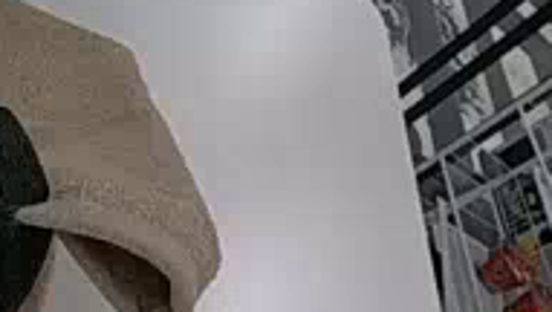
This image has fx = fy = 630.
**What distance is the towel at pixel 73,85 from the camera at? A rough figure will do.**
Estimated at 0.41 metres.

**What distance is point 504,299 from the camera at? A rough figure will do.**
Estimated at 1.63 metres.

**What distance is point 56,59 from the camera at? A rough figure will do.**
Estimated at 0.42 metres.

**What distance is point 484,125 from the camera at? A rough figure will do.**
Estimated at 1.88 metres.

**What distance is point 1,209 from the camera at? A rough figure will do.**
Estimated at 0.19 metres.

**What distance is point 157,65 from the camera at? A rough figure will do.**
Estimated at 0.52 metres.

